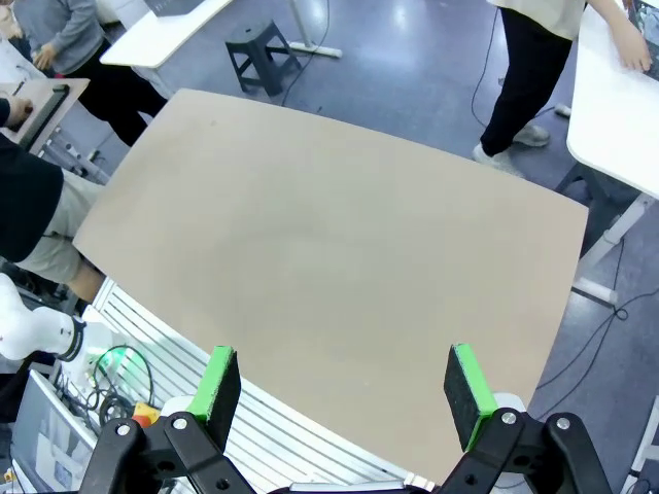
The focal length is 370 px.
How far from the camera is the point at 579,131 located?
2.327 ft

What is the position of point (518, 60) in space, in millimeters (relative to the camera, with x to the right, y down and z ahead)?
(623, -650, 1019)

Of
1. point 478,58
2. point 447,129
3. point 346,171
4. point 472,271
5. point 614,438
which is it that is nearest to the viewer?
point 472,271

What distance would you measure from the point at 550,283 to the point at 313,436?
56.5 cm

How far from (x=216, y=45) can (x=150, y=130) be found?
7.183ft

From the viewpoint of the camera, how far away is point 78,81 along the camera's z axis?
1.365 m

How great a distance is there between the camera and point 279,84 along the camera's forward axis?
7.256ft

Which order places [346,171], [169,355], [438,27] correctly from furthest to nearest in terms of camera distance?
[438,27] > [169,355] > [346,171]

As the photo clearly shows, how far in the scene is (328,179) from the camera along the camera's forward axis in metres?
0.788

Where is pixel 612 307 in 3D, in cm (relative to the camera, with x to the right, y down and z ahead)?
(122.6, 23.0, 129.7)

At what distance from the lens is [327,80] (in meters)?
2.188

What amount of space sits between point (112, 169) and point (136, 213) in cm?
190.7

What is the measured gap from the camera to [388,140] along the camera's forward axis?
0.796 m

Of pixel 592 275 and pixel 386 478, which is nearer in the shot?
pixel 386 478

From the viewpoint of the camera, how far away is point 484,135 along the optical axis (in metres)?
1.563

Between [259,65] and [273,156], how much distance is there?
1528mm

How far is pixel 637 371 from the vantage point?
3.813 feet

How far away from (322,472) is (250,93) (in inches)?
90.74

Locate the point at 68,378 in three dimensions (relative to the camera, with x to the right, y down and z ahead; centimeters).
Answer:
(-81.5, 38.2, 90.5)

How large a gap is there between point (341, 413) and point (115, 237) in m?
0.728

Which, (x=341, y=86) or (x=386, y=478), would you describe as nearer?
(x=386, y=478)

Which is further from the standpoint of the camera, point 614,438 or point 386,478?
point 614,438

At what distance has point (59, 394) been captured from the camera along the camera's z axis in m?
0.861
